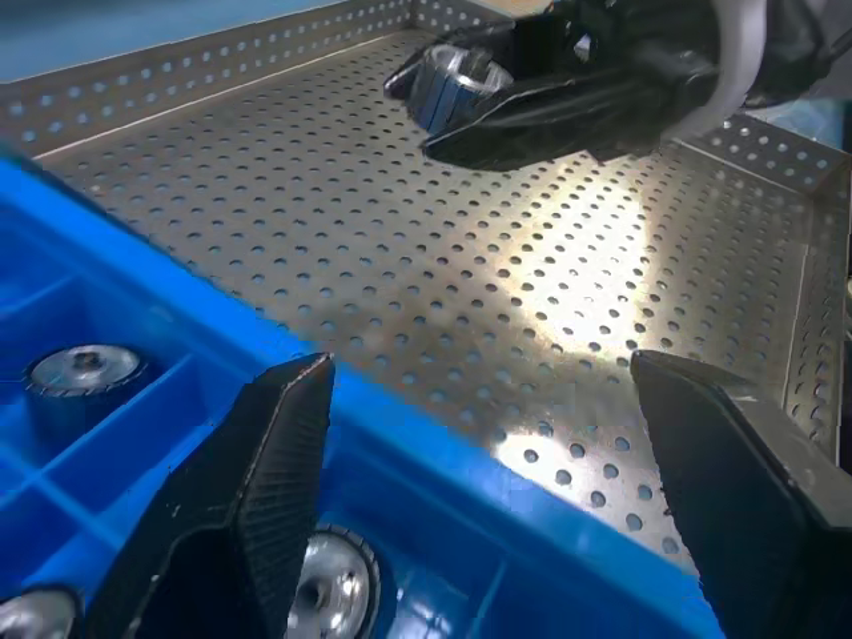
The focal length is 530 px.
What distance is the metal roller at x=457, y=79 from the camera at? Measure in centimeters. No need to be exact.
Close to 17 cm.
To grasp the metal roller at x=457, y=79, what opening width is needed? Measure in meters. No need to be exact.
I'd put it at 0.04 m.
